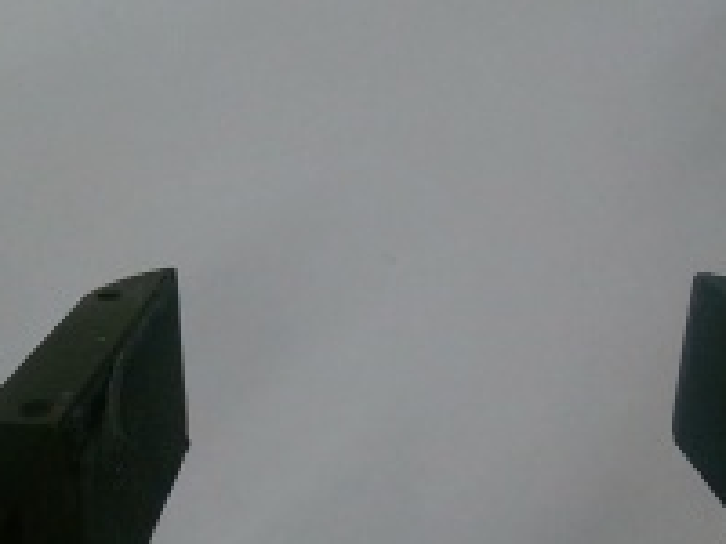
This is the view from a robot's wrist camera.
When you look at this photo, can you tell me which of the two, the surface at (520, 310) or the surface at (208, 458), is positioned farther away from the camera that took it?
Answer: the surface at (520, 310)
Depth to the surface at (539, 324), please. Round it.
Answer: approx. 9 inches
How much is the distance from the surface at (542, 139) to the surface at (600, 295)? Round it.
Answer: approx. 2 inches
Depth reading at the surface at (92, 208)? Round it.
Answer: approx. 9 inches
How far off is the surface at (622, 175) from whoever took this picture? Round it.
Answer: approx. 11 inches
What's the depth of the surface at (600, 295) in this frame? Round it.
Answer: approx. 10 inches
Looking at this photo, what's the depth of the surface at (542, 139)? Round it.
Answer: approx. 11 inches
